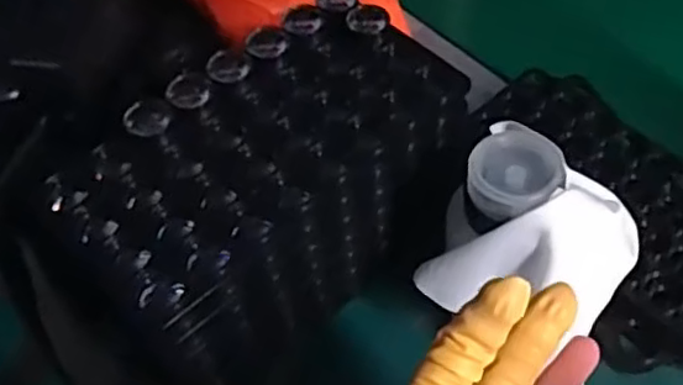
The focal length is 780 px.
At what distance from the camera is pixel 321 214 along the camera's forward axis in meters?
0.372

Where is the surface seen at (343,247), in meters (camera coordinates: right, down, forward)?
(0.002, 0.029, 0.408)

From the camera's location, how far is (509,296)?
8.99 inches

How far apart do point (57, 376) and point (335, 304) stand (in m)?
0.154

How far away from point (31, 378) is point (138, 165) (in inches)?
5.69

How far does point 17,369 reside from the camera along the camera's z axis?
16.96 inches

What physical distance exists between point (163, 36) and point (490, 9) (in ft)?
2.205

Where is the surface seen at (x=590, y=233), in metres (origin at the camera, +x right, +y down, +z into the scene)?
(0.112, 0.019, 0.342)

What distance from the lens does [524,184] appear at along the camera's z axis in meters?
0.347

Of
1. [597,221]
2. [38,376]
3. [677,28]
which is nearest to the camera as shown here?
[597,221]

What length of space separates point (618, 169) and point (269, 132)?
20.9cm

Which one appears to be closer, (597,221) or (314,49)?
(597,221)

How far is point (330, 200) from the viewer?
0.371 meters

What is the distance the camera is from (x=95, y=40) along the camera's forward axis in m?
0.489

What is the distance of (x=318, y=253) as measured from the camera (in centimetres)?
39.1

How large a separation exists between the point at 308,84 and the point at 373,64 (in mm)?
35

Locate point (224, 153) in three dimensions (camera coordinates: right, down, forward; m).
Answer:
(-0.054, -0.018, 0.368)

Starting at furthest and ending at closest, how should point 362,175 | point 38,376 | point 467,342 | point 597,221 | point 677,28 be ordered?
point 677,28
point 38,376
point 362,175
point 597,221
point 467,342

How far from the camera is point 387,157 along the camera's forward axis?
1.269 feet

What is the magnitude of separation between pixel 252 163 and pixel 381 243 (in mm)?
100

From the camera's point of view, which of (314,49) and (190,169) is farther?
(314,49)

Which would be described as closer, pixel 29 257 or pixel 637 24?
pixel 29 257

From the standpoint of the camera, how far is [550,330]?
255 millimetres
